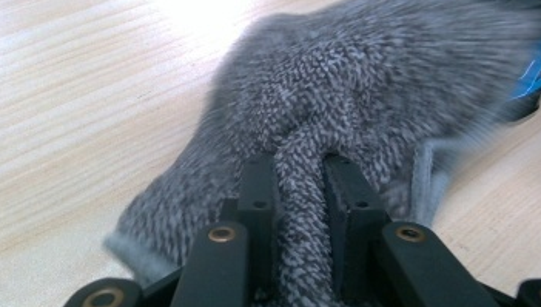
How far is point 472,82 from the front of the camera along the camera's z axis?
9.8 cm

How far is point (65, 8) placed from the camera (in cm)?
18.5

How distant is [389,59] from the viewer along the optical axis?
95 millimetres

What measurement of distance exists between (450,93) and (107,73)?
0.148 metres

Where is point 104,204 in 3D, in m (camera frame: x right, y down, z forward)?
(-0.064, 0.020, 0.127)

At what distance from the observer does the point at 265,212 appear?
71mm

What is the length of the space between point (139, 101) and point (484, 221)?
0.151 m

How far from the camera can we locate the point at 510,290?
11.3cm

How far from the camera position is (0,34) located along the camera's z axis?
17.4 centimetres

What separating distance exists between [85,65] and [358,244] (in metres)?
0.157

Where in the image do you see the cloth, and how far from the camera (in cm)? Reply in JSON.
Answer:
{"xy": [370, 84], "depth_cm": 9.4}

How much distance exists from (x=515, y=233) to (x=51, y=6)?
0.815 ft

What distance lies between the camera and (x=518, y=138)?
0.474 feet

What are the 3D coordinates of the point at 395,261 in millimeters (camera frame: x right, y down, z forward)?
(23, 20, 61)

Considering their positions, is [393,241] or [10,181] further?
[10,181]

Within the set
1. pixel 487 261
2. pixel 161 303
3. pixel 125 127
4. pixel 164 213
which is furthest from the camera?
pixel 125 127

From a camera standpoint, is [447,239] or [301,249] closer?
[301,249]

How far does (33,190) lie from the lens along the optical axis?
5.10 inches
